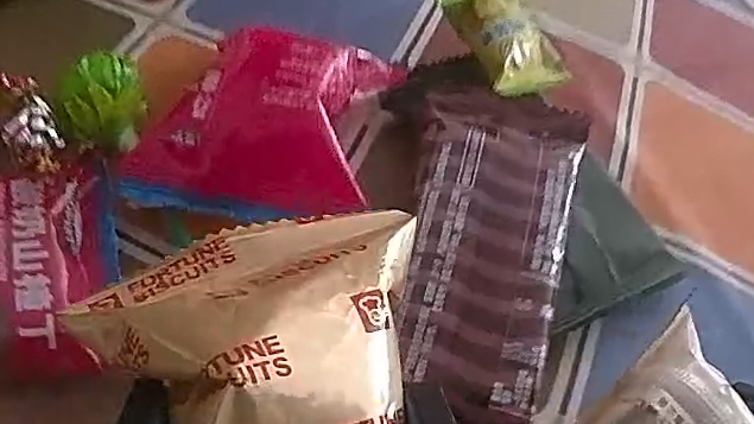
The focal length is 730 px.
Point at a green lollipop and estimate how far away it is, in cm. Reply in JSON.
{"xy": [99, 97], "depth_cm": 17.8}
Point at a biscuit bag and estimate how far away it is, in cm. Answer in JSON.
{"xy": [270, 339], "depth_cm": 10.9}
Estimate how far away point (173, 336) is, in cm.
11.2
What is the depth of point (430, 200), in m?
0.176
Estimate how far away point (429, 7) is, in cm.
24.4
